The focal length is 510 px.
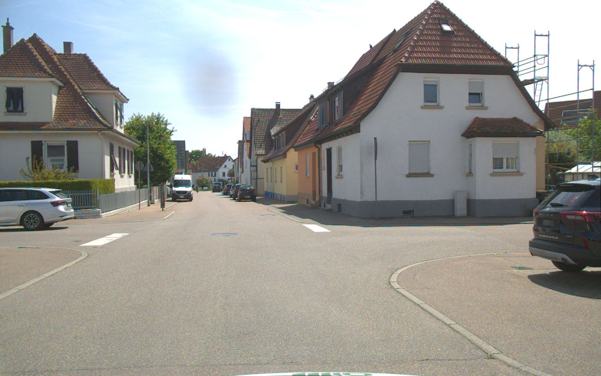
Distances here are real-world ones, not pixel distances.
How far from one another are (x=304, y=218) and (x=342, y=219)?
6.74 ft

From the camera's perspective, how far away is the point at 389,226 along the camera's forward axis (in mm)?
17794

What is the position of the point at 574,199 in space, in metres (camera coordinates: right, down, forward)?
(4.26, 0.22, 7.99)

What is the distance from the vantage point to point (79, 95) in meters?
29.0

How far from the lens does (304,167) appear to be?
3335cm

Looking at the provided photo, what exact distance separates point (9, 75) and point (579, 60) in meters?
28.3

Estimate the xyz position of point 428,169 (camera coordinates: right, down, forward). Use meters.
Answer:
(5.36, -0.62, 22.09)

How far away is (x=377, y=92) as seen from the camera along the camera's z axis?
73.8ft

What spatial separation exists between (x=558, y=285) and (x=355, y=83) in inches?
762

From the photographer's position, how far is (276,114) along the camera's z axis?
224 feet

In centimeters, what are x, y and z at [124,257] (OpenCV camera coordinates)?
(-373, 143, 1045)

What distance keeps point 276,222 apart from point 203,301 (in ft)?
43.7

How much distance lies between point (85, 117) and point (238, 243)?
754 inches

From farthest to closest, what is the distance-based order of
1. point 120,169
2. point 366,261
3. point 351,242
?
point 120,169
point 351,242
point 366,261

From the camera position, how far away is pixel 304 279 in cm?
826

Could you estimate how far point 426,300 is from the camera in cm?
681

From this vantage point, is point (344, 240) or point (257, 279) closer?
point (257, 279)

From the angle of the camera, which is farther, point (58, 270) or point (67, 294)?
point (58, 270)

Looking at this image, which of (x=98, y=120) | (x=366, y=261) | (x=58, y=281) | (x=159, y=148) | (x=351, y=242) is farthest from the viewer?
(x=159, y=148)

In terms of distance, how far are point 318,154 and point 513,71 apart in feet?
37.5

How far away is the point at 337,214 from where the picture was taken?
23.3 meters

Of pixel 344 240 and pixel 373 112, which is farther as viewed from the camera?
pixel 373 112

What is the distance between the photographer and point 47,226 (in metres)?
17.4
